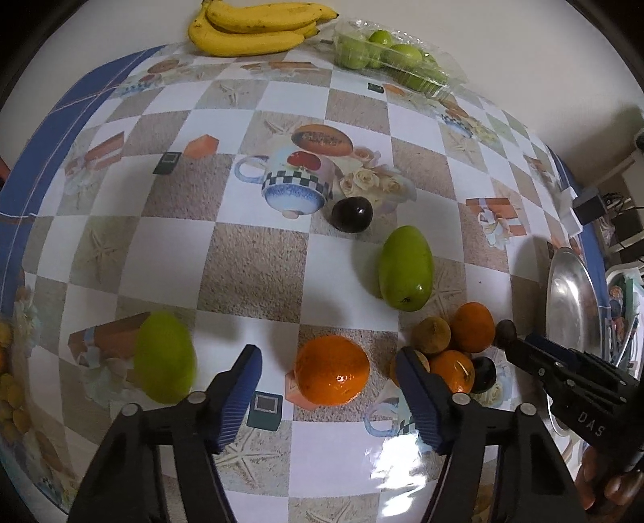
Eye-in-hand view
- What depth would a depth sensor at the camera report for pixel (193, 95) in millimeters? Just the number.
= 180
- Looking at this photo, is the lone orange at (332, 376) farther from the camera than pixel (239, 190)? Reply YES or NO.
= NO
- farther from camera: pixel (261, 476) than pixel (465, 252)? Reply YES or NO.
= NO
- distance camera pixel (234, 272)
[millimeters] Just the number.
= 152
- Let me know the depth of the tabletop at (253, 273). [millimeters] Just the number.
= 154
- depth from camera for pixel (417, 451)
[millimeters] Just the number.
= 144
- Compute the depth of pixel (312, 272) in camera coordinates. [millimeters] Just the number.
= 162
